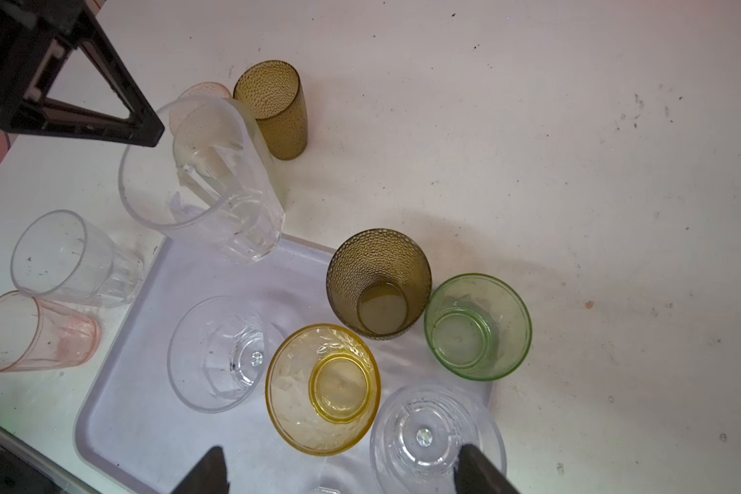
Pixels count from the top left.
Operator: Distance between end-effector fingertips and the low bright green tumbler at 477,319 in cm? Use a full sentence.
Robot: The gap from the gripper tips to the low bright green tumbler at 477,319 is around 24.7 cm.
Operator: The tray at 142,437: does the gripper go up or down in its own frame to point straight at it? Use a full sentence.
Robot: To aim directly at the tray at 142,437, the end effector must shift, in its own frame, down.
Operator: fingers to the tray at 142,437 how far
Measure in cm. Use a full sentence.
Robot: The gap between the jaw tips and the tray is about 32.9 cm.
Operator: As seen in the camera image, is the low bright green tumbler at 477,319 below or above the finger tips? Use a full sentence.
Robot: The low bright green tumbler at 477,319 appears above the finger tips in the camera image.
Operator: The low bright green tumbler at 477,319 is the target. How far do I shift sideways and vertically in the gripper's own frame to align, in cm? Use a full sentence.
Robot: To center the low bright green tumbler at 477,319 on the tool axis, the gripper moves 13.4 cm to the right and 8.2 cm down.
